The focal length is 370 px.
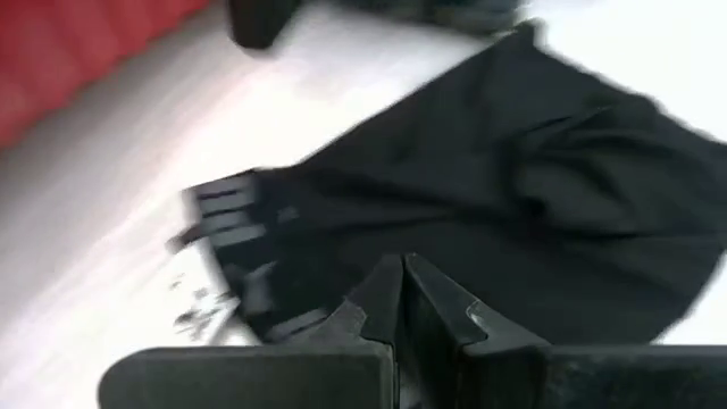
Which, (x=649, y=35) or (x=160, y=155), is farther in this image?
(x=649, y=35)

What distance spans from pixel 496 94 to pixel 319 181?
15.1 cm

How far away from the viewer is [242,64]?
0.968ft

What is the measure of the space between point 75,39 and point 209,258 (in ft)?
0.472

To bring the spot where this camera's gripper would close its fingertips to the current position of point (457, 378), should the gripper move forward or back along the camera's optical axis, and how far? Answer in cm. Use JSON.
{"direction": "back", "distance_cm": 5.0}

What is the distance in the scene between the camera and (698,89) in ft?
1.008

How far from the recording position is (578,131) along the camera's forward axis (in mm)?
253

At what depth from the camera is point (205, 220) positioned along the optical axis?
21.7 centimetres

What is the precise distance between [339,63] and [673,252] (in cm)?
26.2

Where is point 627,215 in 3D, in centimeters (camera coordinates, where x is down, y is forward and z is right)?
(0.4, 21.8, 15.6)

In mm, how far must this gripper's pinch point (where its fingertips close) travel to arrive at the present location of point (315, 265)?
105

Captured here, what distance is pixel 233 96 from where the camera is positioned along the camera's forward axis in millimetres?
275

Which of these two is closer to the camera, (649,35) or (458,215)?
(458,215)

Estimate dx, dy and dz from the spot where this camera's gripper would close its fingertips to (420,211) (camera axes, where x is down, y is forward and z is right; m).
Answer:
(-0.017, 0.112, 0.022)

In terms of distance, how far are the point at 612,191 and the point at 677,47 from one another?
0.751ft

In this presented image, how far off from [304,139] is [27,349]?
0.611 feet

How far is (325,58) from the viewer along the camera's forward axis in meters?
0.303

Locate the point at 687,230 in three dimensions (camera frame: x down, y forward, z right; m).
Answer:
(0.013, 0.218, 0.192)

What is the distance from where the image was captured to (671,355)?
0.113 ft

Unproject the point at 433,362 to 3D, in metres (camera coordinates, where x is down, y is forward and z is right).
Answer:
(0.031, 0.073, 0.013)

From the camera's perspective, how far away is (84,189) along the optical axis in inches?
8.89

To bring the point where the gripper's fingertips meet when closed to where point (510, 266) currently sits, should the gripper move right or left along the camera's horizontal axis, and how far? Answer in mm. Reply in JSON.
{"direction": "right", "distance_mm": 71}

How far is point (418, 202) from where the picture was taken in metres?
0.226
